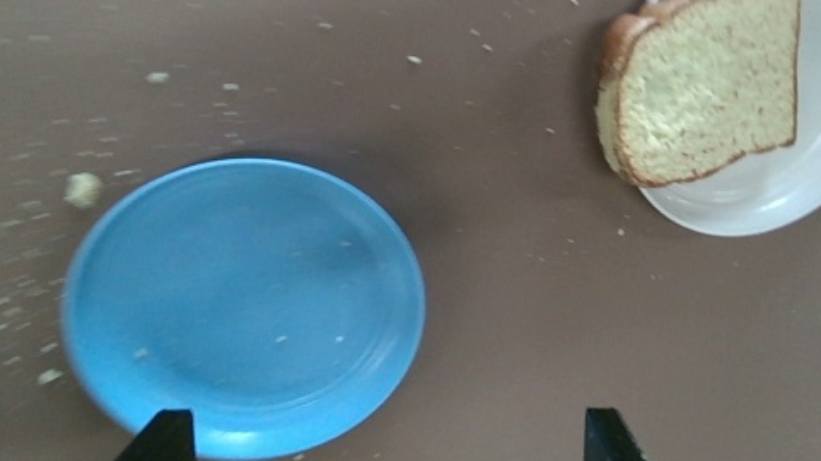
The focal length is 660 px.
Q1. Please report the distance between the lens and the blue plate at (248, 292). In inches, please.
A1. Close to 15.5 inches.

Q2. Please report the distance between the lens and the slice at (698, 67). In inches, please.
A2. Close to 14.4 inches.

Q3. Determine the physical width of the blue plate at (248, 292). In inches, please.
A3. roughly 7.8 inches

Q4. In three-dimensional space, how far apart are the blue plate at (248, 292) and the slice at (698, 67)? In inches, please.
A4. It's about 11.4 inches.

